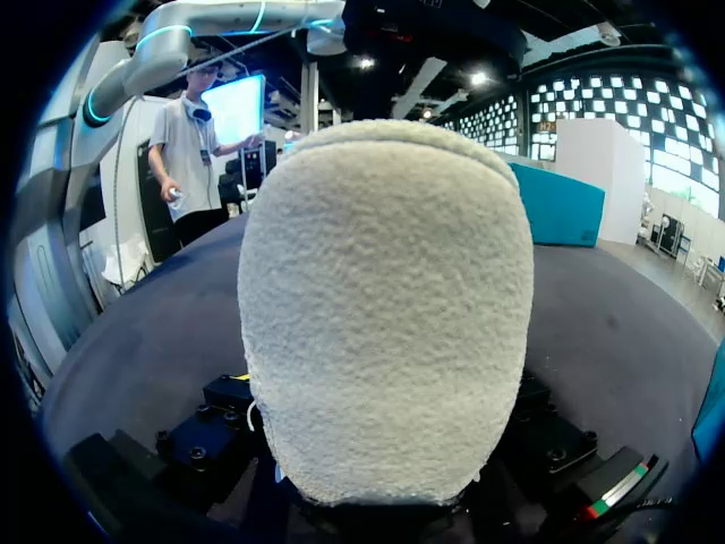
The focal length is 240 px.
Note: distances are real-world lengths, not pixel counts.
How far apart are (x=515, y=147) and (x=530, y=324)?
23.263ft

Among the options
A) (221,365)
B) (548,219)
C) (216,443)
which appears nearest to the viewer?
(216,443)

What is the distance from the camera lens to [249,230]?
5.1 centimetres

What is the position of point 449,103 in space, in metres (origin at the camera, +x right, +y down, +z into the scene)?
(2.147, -5.312, 5.594)

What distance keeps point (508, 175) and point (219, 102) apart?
2367mm

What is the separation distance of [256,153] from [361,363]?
4718 mm

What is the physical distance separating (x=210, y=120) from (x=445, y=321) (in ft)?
4.53

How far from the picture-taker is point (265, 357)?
5.0 centimetres

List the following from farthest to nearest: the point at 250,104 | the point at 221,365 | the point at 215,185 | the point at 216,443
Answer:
the point at 250,104
the point at 215,185
the point at 221,365
the point at 216,443

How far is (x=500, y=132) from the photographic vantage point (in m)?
5.21

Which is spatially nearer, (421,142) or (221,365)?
(421,142)

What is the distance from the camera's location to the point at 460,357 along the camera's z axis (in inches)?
1.84

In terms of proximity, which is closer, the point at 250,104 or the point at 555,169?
the point at 250,104

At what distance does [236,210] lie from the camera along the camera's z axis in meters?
3.25

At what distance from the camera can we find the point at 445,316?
4.5cm

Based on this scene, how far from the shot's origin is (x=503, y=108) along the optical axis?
4863 millimetres

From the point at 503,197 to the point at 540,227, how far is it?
0.42 metres

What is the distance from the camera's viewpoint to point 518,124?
4666 mm

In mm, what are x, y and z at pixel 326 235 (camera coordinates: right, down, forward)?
(-10, -8, 44)

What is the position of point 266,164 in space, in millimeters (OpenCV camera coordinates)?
(-2148, -2186, 3859)

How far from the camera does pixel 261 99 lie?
4.482ft

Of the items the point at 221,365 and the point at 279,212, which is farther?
the point at 221,365

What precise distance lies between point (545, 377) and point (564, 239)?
0.39 m
